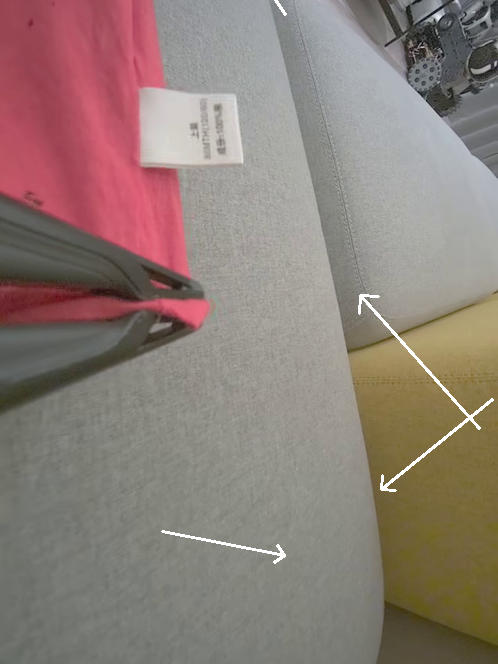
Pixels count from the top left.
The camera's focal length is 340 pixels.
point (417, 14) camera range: 250.9 centimeters
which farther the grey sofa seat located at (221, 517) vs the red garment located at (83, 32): the grey sofa seat
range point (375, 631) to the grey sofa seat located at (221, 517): 25.8 centimeters
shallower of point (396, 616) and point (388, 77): point (396, 616)
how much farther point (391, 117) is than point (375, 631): 22.5 centimeters
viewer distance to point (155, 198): 15.0 centimeters
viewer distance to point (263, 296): 23.1 centimeters
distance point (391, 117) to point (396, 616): 71.0 centimeters
